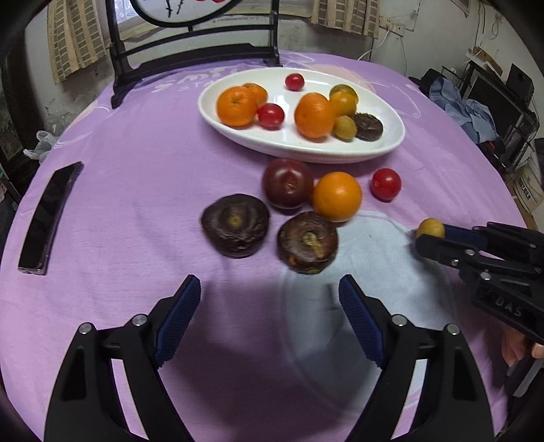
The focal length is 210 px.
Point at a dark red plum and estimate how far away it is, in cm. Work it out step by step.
Position in the image: (287, 183)
Opposite edges: (262, 181), (312, 187)
Span in the image = √((312 − 262)² + (187 − 181)²) = 50 px
Real span ≈ 3.6 cm
Depth = focal length × real span ÷ span in the image = 210 × 3.6 ÷ 50 = 15.1 cm
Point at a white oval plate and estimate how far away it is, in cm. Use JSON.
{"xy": [390, 147], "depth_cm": 16.1}
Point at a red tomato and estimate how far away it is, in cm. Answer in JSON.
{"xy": [386, 184], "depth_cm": 16.1}
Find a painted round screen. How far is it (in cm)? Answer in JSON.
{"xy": [194, 58], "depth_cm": 32.0}
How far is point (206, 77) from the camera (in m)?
0.310
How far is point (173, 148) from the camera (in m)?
0.201
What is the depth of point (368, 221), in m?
0.161
